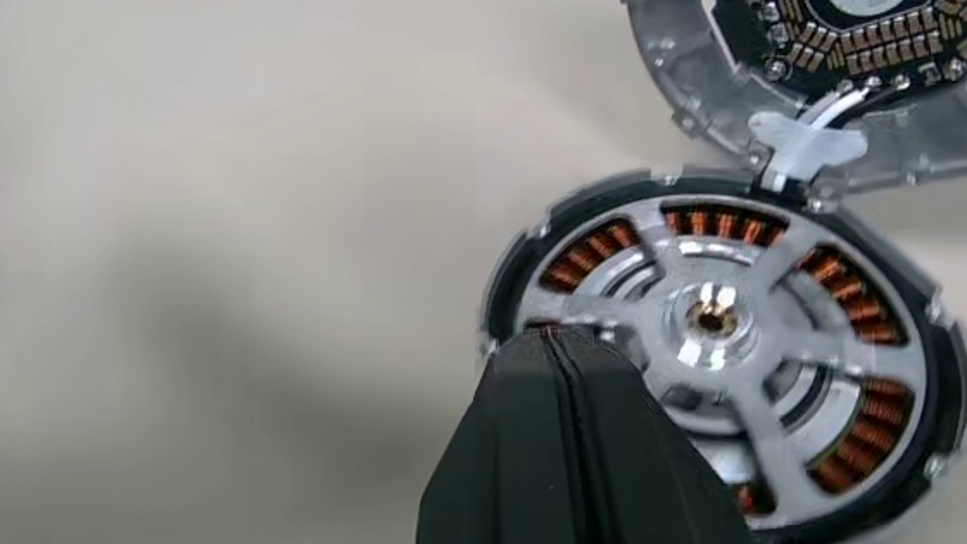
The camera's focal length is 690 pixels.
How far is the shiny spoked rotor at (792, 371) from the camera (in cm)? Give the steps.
Real span ~ 9.0 cm
Opposite edges: (564, 202), (933, 476)
Span in the image = sqrt((933 - 564)**2 + (476 - 202)**2) = 460 px
Depth = focal length * real span / span in the image = 690 * 9.0 / 460 = 13.5 cm
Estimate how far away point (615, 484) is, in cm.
6.5
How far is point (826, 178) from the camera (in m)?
0.149
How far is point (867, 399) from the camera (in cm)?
12.8
